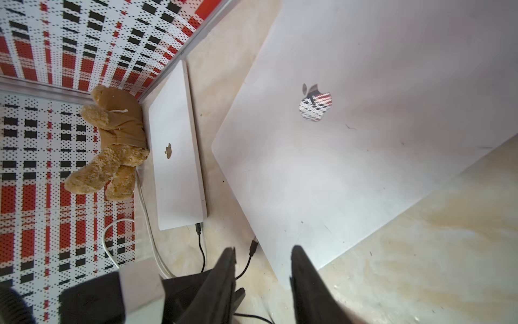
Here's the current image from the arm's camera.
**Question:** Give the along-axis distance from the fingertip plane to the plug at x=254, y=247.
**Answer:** The plug at x=254, y=247: 10.3 cm.

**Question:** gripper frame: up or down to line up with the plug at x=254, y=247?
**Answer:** Move down.

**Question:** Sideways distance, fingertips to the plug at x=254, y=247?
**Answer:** About 1.0 cm left, I think.

